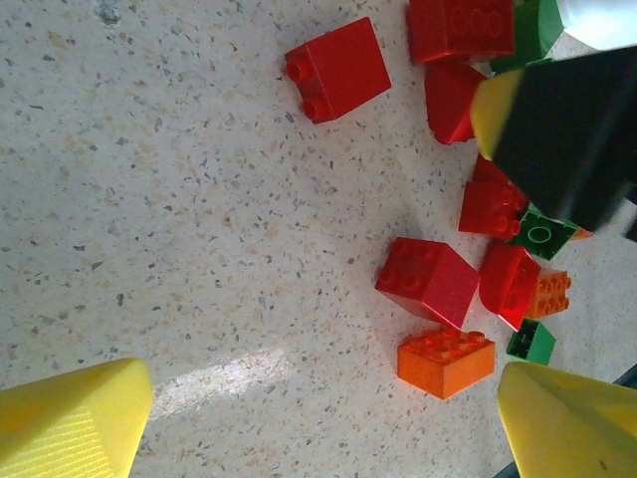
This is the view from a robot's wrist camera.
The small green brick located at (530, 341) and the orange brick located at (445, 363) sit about 13.4 centimetres from each other.
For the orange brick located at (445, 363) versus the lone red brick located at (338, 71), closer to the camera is the lone red brick.
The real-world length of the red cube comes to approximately 4.8 centimetres.
